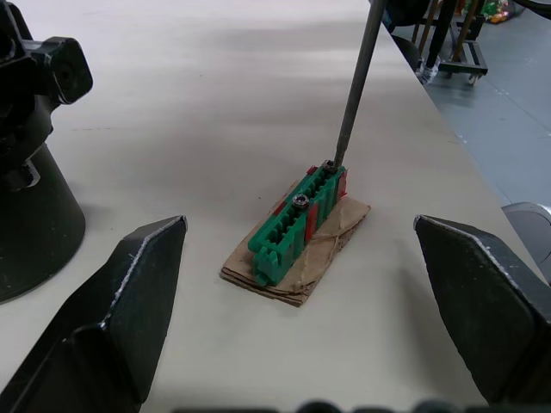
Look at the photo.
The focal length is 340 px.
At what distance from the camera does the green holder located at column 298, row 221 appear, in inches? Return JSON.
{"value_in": 3.9}
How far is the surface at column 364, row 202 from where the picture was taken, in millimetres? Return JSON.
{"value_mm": 124}
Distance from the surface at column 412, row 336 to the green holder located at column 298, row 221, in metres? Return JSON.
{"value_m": 0.043}
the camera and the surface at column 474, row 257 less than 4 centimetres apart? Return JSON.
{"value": false}
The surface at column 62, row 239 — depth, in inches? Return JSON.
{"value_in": 4.1}
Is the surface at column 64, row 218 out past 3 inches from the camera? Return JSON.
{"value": true}
